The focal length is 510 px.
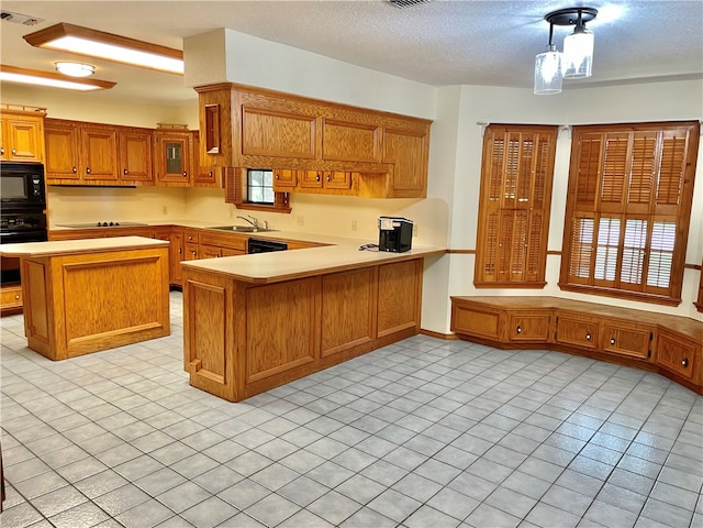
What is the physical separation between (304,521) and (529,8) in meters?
2.86

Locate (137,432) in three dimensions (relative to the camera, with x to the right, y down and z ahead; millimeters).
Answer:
(-1323, 1044, 3172)

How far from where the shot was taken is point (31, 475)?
2.69 metres

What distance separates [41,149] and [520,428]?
5.69 meters

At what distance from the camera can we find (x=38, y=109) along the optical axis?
225 inches

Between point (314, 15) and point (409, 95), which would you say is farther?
point (409, 95)

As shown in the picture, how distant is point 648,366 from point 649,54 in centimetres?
259

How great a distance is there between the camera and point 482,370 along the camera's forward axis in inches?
175

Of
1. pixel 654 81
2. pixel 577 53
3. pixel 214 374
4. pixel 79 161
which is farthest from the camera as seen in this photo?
pixel 79 161

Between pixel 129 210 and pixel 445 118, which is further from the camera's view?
pixel 129 210

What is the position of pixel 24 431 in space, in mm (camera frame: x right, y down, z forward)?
(-2016, 1033, 3160)

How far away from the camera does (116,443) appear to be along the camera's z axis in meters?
3.04

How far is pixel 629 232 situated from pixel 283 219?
3938 millimetres

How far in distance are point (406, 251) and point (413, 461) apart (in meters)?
2.43

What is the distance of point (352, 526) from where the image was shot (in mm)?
2350

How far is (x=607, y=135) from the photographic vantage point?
15.8ft

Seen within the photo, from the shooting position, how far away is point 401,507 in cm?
250

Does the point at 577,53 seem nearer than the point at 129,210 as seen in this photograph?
Yes

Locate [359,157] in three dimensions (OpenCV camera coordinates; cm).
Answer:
(7, -95, 457)

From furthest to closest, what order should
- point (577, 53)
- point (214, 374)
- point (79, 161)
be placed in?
1. point (79, 161)
2. point (214, 374)
3. point (577, 53)

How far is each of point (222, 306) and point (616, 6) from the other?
3.00m

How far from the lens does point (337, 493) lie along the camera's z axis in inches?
103

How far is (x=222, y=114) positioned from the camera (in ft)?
11.5
